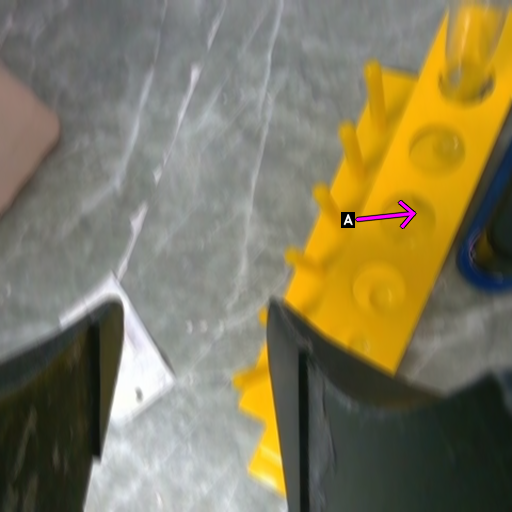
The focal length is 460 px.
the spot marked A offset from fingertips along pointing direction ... 0.062 m
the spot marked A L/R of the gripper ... right
